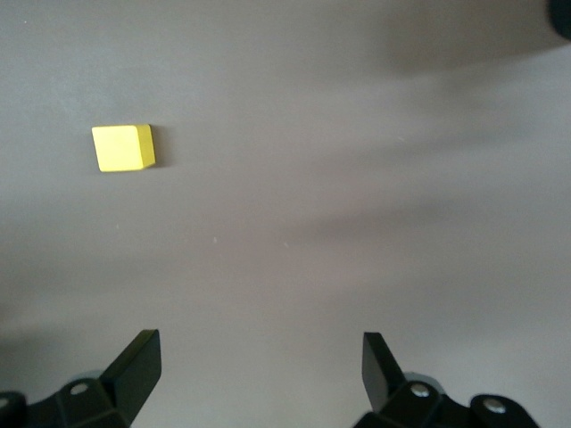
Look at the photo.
1. Camera distance of the block at <123, 146>?
roughly 15.1 in
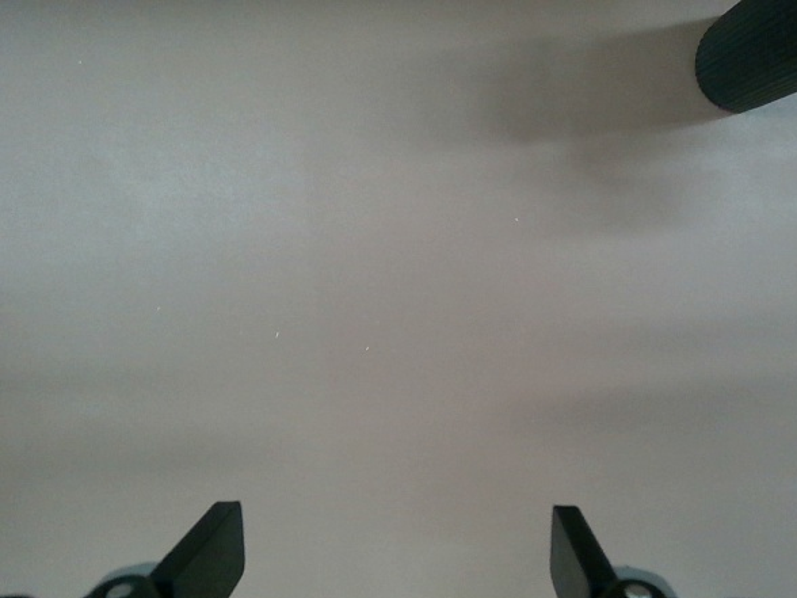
2. Camera distance of the dark ribbed cylinder at <769, 48>?
roughly 15.5 in
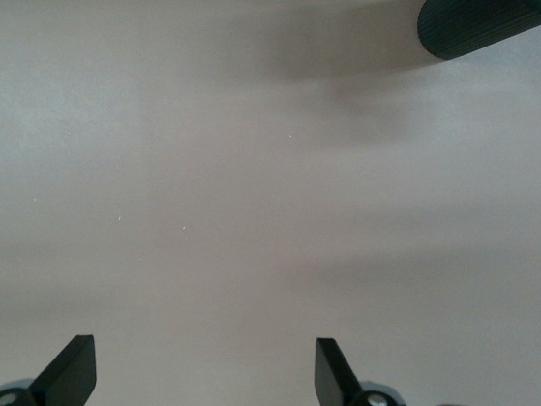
3. Camera distance of the dark ribbed cylinder at <473, 13>?
roughly 15.3 in
